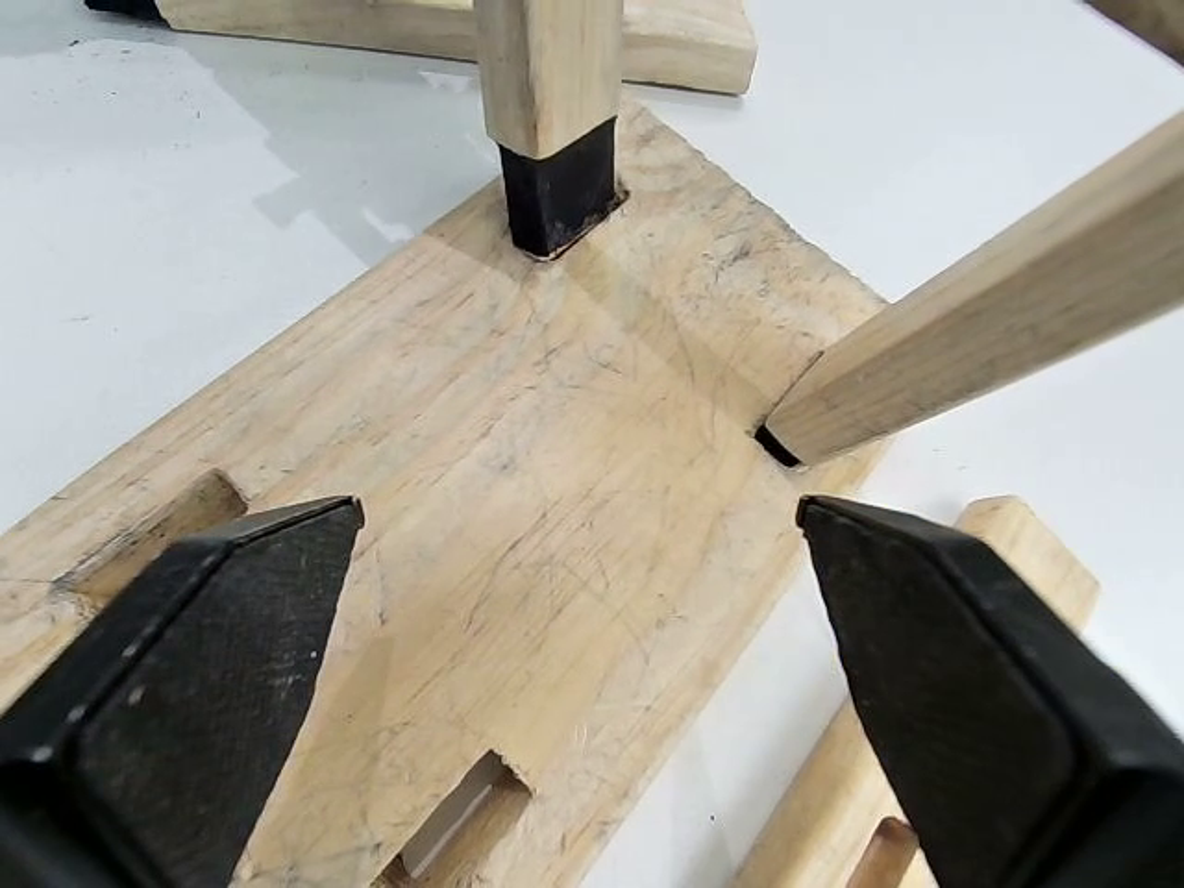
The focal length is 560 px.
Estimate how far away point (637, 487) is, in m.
0.138
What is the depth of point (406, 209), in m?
0.189
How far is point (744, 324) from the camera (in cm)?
16.3
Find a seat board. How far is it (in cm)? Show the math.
Position in the image: (557, 576)
Edge pixels: (253, 353), (706, 702)
Size in pixels = sqrt((706 - 253)**2 + (702 - 353)**2) = 572 px
True size ~ 13.4 cm
Distance from the camera = focal length * true size / size in pixels = 560 * 13.4 / 572 = 13.1 cm
